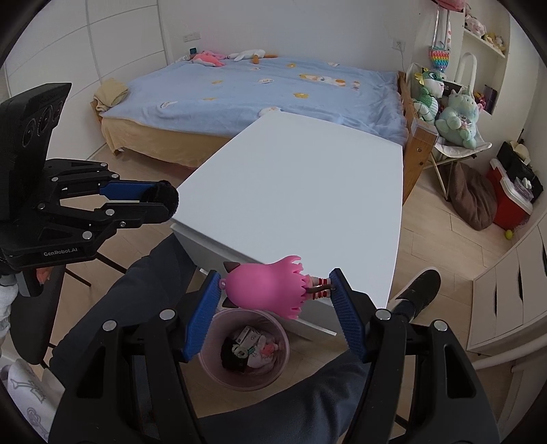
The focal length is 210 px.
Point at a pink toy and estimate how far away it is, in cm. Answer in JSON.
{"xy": [276, 287], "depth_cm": 10.7}
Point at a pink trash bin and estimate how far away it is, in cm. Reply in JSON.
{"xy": [226, 321], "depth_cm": 50.5}
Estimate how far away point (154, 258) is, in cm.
45.2
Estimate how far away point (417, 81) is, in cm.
75.6
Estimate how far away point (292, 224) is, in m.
0.275
